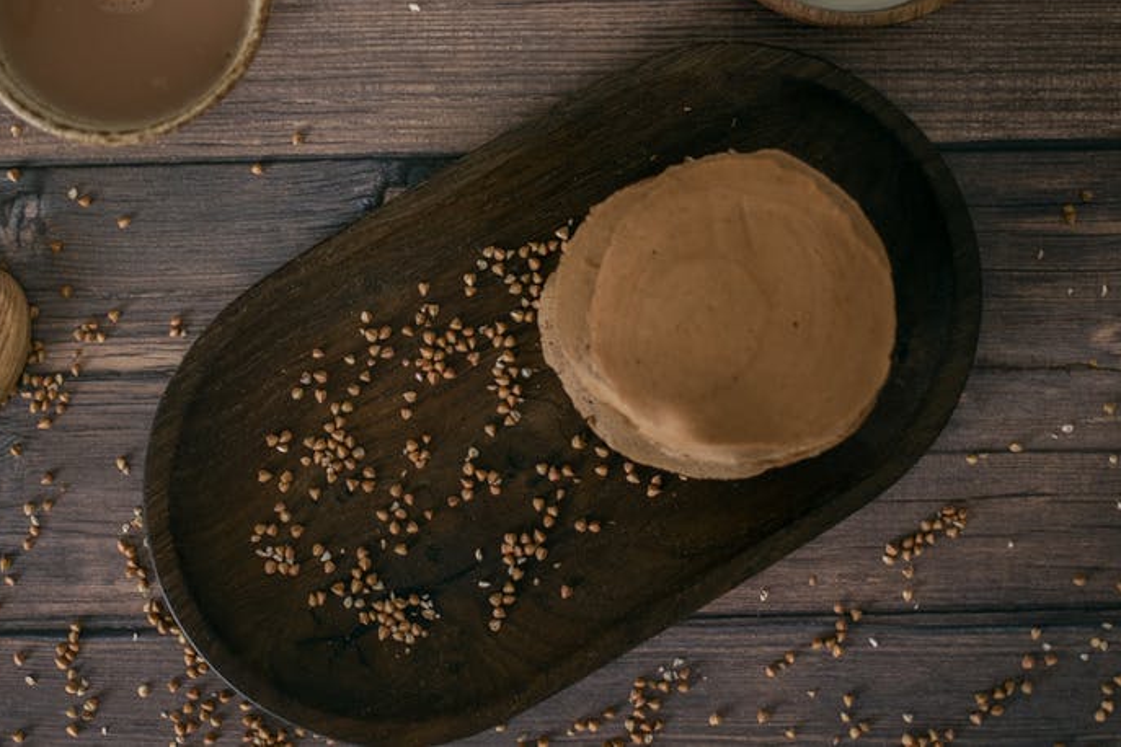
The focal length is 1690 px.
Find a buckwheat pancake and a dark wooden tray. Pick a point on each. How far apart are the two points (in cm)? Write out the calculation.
Buckwheat pancake: at (722, 317), depth ≈ 48.8 cm
Dark wooden tray: at (456, 415), depth ≈ 53.3 cm
Gap across the image ≈ 8.0 cm
Depth gap = 53.3 - 48.8 = 4.5 cm
Distance = √(gap across the image² + depth gap²) = √(8.0² + 4.5²) = 9.2 cm
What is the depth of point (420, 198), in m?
0.529
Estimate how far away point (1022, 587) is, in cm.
55.1
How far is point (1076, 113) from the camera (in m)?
0.545
